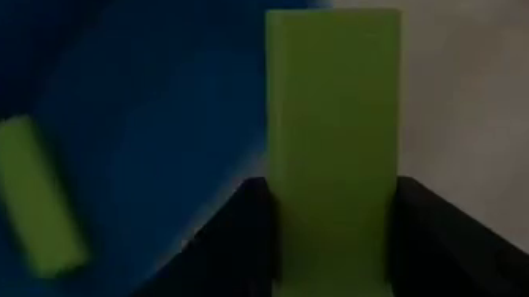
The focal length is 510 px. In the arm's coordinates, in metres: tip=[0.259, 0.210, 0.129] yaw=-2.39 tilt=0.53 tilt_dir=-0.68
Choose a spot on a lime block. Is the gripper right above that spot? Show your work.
Lime block: at (330, 171)
Spot straight below the gripper: (333, 201)
Gap right in the image ~ -0.001 m
Gap up in the image ~ 0.005 m
Image right, in the arm's axes = (cos(yaw), sin(yaw)) = (cos(-2.39), sin(-2.39)) = (-0.731, -0.683)
Image up, in the arm's axes = (-sin(yaw), cos(yaw)) = (0.683, -0.731)
Move = gap right * image right + gap up * image up = -0.001 * (-0.731, -0.683) + 0.005 * (0.683, -0.731) = (0.004, -0.003) m
Goal = tip + move = (0.259, 0.210) + (0.004, -0.003) = (0.263, 0.207) m
Distance to move = sqrt(0.004**2 + (-0.003)**2) = 0.005 m
Lined up (within 0.02 m)? 0.005 < 0.02, so yes
